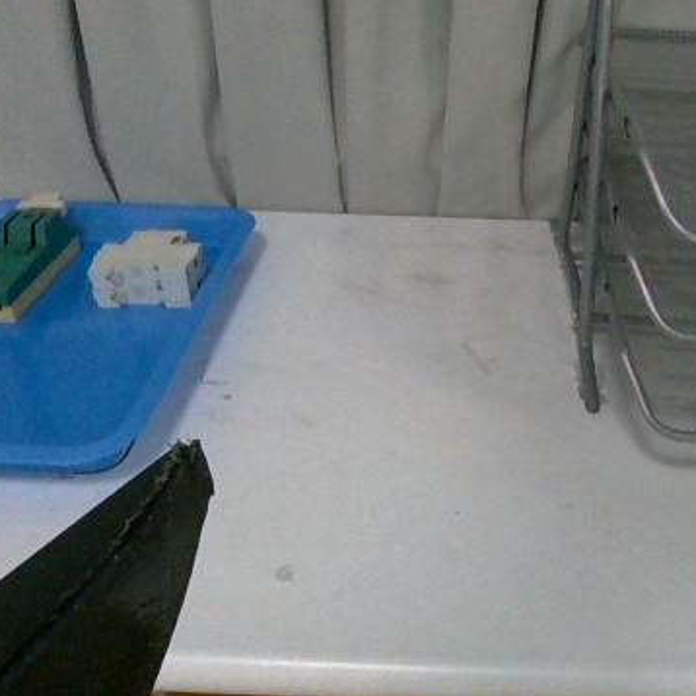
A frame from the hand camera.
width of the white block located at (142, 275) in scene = 8.8 centimetres.
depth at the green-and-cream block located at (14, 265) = 61.2 centimetres.
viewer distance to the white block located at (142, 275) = 60.5 centimetres.
